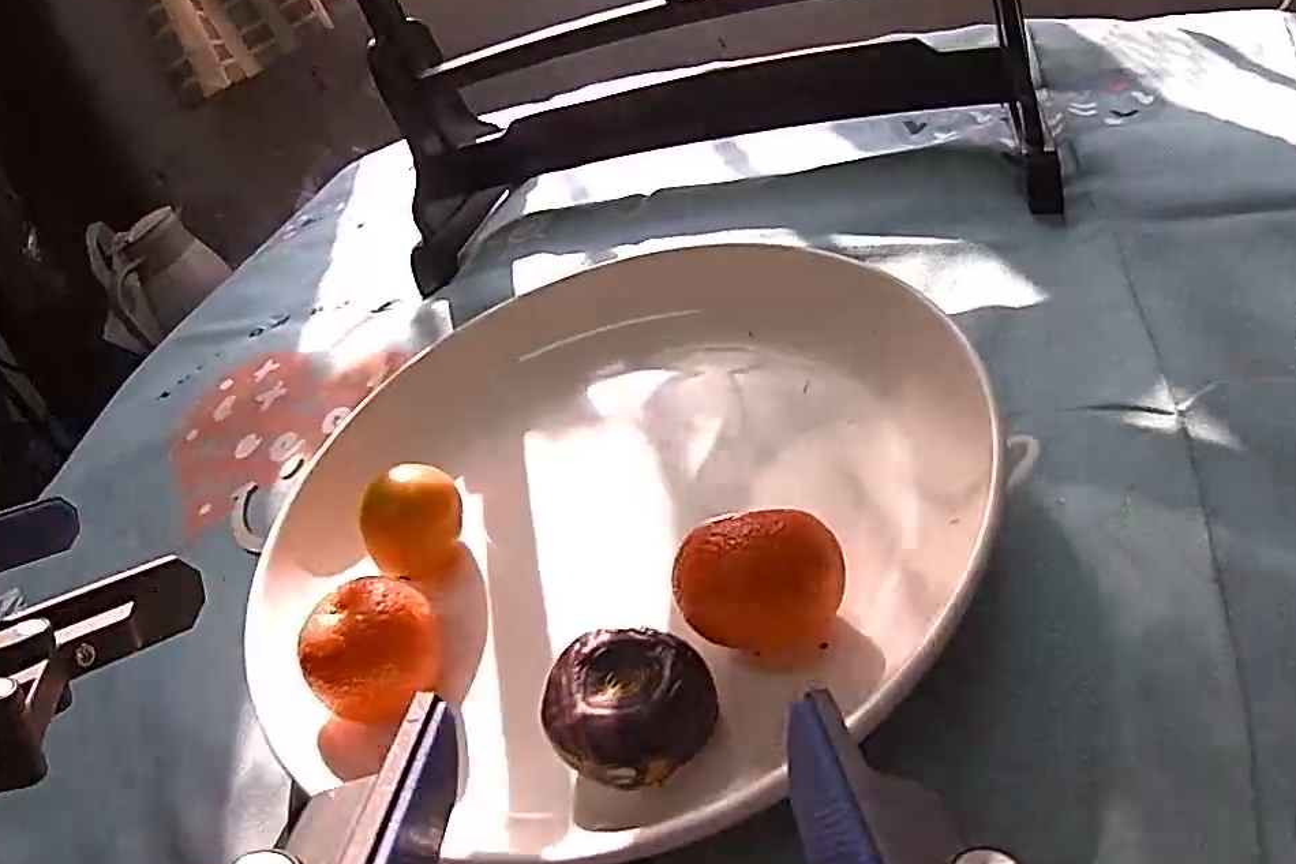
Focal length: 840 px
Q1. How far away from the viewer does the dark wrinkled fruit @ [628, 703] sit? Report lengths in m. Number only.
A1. 0.20

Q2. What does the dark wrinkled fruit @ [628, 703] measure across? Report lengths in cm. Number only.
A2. 5

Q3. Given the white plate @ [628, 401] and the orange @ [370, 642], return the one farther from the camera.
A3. white plate

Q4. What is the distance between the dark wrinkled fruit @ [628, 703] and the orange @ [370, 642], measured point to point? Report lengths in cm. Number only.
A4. 8

